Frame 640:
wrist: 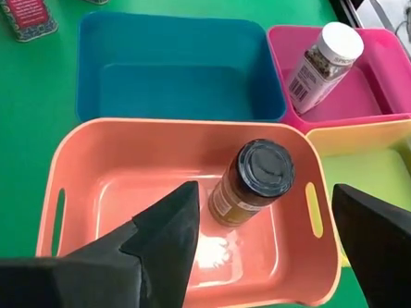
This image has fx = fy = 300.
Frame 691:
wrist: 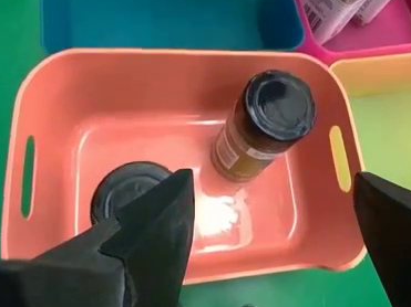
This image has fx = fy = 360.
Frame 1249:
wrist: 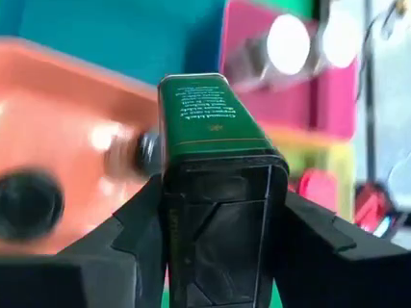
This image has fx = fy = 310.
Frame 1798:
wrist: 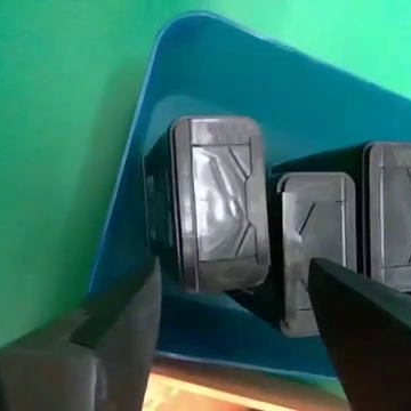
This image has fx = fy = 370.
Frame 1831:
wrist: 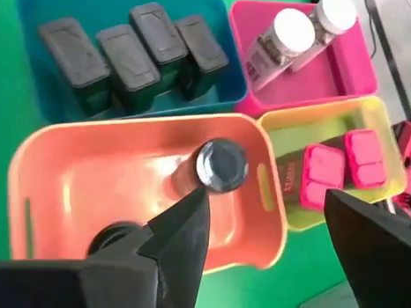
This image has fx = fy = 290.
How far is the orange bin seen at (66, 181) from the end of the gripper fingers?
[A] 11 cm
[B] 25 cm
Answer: [B]
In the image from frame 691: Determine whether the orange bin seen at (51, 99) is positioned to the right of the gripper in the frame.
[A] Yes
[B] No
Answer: [B]
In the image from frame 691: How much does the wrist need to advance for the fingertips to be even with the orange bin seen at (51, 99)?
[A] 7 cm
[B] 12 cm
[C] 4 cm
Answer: [B]
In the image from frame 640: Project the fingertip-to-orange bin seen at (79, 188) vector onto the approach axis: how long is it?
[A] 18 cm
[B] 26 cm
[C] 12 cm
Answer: [C]
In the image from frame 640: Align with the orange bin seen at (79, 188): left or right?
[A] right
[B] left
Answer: [B]
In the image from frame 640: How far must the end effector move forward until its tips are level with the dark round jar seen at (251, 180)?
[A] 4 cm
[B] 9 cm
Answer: [B]
